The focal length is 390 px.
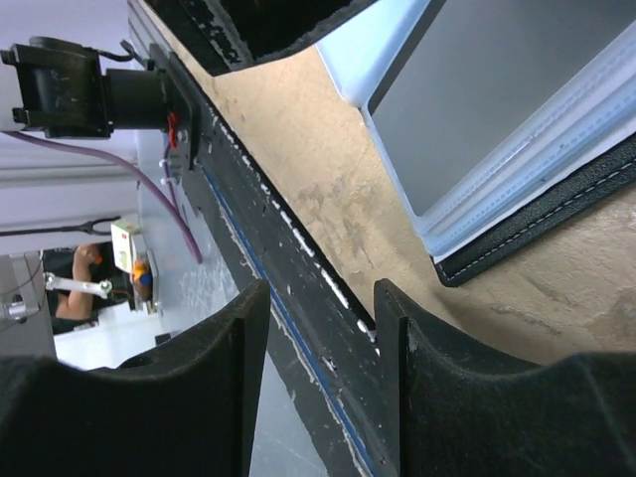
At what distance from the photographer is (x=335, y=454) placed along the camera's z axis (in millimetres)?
233

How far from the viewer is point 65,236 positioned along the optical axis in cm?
99.2

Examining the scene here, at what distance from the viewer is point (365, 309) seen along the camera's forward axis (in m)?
0.197

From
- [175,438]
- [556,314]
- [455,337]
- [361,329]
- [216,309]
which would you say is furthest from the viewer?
[216,309]

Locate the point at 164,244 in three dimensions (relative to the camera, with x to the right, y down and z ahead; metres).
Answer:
(-0.259, 0.002, 0.629)

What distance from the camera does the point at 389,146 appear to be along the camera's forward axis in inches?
5.90

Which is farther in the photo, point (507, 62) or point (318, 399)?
point (318, 399)

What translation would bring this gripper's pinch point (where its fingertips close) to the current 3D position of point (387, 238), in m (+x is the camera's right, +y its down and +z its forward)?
(0.029, -0.018, 0.023)

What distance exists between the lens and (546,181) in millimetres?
102

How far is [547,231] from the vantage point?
0.353ft

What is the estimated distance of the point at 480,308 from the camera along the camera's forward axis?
0.136m

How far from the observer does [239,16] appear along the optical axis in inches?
2.82

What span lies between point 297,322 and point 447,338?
6.95 inches

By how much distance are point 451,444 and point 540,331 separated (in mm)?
70

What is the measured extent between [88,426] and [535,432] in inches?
1.89

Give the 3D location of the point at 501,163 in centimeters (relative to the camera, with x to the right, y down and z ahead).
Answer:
(5.1, -2.3, 11.2)

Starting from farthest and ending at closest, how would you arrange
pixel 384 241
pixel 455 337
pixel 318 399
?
1. pixel 318 399
2. pixel 384 241
3. pixel 455 337

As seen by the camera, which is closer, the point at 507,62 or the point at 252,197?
the point at 507,62

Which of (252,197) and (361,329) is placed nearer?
(361,329)

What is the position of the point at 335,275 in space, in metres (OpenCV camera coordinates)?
(0.006, 0.017, 0.214)

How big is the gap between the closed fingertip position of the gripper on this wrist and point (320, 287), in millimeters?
76

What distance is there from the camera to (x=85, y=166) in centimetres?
71.3

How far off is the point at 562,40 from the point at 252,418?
0.128 meters

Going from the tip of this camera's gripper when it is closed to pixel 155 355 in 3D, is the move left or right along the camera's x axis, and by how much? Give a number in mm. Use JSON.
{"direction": "left", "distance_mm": 32}

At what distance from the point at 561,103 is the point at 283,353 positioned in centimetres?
23.2

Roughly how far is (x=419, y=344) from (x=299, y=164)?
0.166m

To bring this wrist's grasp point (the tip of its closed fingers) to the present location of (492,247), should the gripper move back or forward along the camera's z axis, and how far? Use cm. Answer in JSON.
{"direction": "back", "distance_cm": 3.0}
